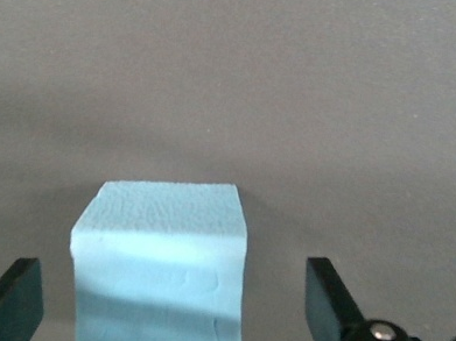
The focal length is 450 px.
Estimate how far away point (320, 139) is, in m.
0.199
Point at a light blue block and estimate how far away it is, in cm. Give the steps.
Pixel: (159, 247)
Opposite edges: (76, 286), (241, 286)
Apparent size = 241 - 76 = 165 px
Actual size ≈ 5.3 cm
Distance from the camera = focal length × actual size / apparent size = 450 × 5.3 / 165 = 14.5 cm
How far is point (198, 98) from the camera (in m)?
0.196
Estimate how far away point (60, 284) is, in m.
0.209
